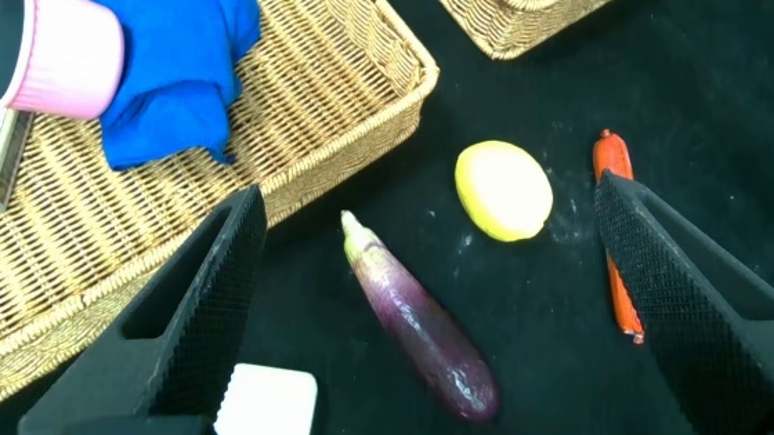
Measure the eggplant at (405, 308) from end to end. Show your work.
Actual size ≈ 16.4 cm
Edges: (342, 227), (491, 417)
Apparent size = √((491 − 342)² + (417 − 227)²) = 241 px
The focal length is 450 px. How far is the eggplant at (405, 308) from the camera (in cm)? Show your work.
Distance = focal length × actual size ÷ apparent size = 450 × 16.4 ÷ 241 = 30.6 cm
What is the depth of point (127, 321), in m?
0.08
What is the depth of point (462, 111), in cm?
39.9
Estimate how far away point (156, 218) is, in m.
0.32
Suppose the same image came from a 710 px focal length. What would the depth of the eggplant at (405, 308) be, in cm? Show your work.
Distance = focal length × actual size ÷ apparent size = 710 × 16.4 ÷ 241 = 48.3 cm
